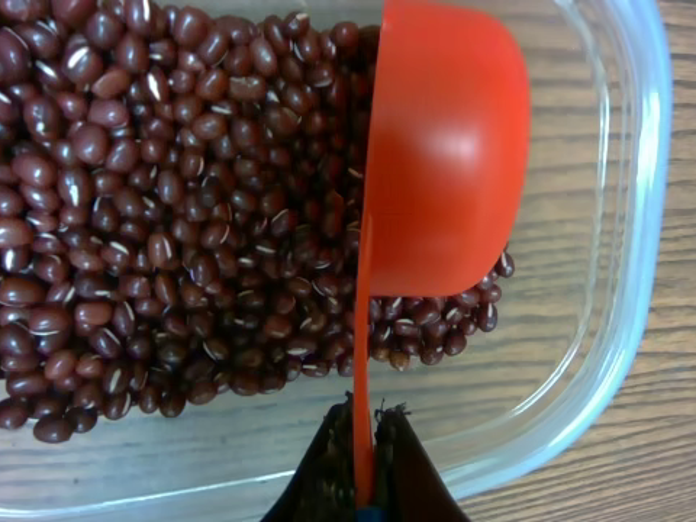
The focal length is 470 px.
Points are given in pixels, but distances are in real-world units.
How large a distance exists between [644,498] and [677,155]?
16.2cm

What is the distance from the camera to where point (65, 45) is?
3.81 inches

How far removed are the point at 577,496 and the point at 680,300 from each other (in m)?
0.099

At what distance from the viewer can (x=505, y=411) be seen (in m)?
0.187

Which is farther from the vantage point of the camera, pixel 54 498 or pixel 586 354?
pixel 586 354

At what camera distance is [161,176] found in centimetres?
10.8

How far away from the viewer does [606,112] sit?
0.166 meters

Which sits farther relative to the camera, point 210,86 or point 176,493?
point 176,493

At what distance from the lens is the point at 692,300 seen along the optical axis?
0.638 feet

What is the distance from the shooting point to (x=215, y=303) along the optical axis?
0.386 feet

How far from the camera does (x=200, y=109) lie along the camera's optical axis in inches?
4.20

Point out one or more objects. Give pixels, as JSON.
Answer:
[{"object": "clear tub", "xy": [614, 218]}, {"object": "red scoop", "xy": [447, 145]}]

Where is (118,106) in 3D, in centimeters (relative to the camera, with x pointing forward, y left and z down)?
(10.0, 4.8, -3.2)

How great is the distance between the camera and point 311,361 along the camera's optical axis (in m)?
0.125

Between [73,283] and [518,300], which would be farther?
[518,300]

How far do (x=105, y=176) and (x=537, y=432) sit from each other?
17.8 cm

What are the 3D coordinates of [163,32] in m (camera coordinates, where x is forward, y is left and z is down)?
(0.101, 0.039, -0.048)

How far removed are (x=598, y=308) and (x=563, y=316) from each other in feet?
0.054
